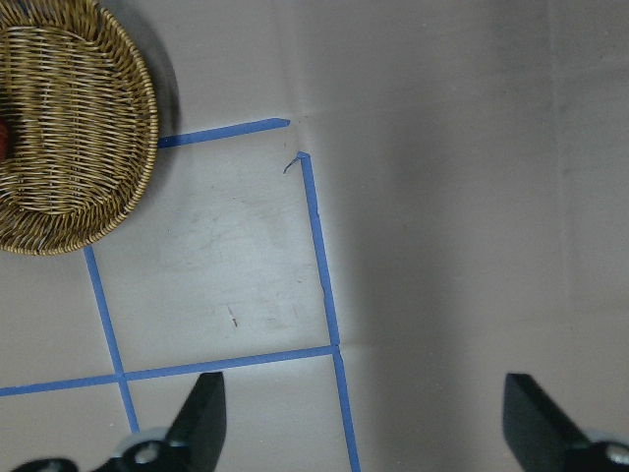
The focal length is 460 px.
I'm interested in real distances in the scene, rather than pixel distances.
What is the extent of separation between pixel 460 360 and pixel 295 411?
0.19 m

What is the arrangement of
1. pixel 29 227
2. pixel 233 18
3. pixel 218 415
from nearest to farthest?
pixel 218 415
pixel 233 18
pixel 29 227

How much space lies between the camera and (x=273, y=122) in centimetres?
44.2

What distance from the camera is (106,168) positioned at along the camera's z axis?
0.45m

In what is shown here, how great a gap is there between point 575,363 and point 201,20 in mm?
509

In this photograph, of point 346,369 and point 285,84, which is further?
point 346,369

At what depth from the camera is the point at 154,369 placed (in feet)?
1.66

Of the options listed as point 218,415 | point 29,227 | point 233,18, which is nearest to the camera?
point 218,415

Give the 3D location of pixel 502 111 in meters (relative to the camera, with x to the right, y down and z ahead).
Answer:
(0.168, -0.116, 0.430)

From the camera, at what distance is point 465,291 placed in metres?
0.47

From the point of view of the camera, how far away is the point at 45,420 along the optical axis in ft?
1.73

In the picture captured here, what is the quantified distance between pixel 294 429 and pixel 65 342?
270 mm

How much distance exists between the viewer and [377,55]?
1.391ft

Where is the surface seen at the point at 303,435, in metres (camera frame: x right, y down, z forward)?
(-0.022, 0.225, 0.517)

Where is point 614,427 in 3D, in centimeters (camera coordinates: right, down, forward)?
(31.9, 21.0, 50.0)

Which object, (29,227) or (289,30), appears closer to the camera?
(289,30)

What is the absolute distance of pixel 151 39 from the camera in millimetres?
430

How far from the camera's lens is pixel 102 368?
0.51 metres

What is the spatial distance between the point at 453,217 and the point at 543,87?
0.14 metres

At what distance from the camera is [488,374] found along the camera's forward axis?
491 millimetres

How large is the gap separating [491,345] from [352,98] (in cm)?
29.2

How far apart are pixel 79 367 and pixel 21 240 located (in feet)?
0.51
